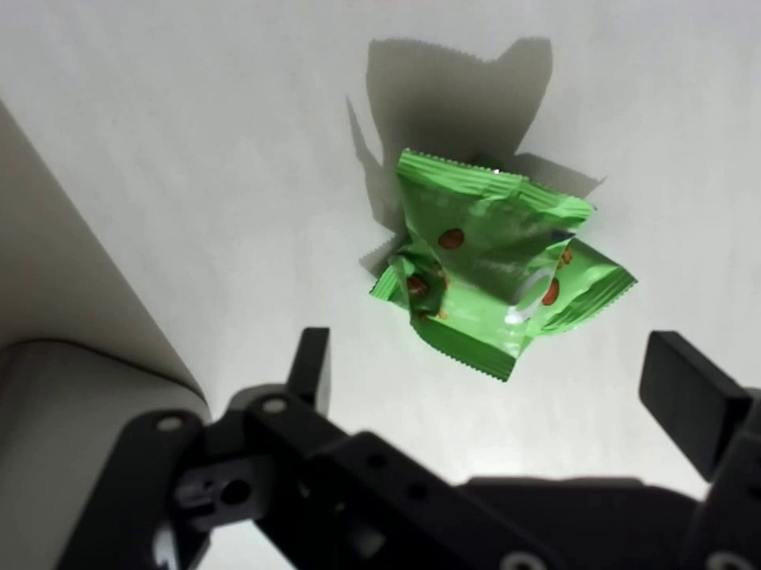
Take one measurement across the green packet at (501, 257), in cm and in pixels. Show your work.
Physical size ~ 9.1 cm
Edges: (460, 361), (532, 182)
Apparent size = sqrt((532 - 460)**2 + (361 - 182)**2) = 193 px
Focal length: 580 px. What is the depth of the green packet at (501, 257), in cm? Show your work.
Depth = focal length * physical size / apparent size = 580 * 9.1 / 193 = 27.3 cm
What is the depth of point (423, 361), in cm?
34.2
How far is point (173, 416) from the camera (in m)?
0.108
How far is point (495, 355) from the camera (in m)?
0.283
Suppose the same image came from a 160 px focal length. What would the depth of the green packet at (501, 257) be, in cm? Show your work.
Depth = focal length * physical size / apparent size = 160 * 9.1 / 193 = 7.5 cm
